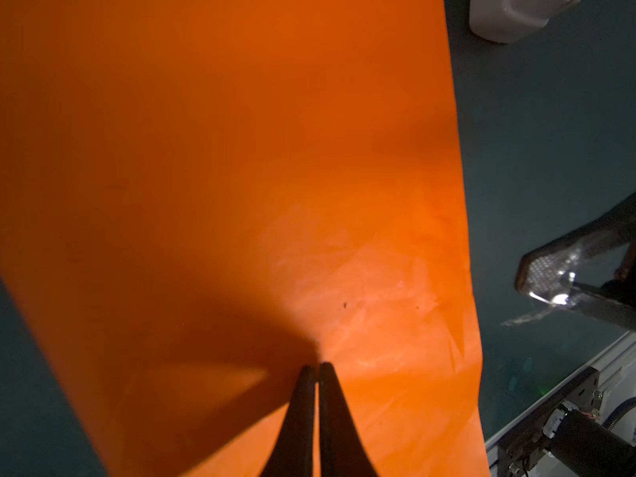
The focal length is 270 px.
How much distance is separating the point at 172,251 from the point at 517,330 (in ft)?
1.10

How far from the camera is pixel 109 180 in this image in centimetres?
6.1

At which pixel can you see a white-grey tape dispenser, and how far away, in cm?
[512,16], 16.3 cm

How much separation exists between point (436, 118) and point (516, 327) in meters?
0.27

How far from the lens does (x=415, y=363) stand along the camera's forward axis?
0.11m

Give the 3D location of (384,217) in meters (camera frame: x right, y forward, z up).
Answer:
(0.024, 0.095, 0.007)

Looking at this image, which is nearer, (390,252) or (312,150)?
(312,150)

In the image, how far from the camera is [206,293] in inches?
2.97

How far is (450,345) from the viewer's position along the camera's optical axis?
0.396 feet

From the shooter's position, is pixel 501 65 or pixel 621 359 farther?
pixel 621 359

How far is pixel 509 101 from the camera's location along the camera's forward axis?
0.674 ft

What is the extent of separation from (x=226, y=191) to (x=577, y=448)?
50.3 cm

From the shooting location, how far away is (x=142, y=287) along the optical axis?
69mm

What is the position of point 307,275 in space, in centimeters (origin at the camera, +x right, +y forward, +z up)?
(-0.3, 8.6, -1.1)

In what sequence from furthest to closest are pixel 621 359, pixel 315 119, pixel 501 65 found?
pixel 621 359, pixel 501 65, pixel 315 119

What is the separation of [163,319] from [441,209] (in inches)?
3.98

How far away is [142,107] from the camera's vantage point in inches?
2.38

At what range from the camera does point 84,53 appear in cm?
5.5
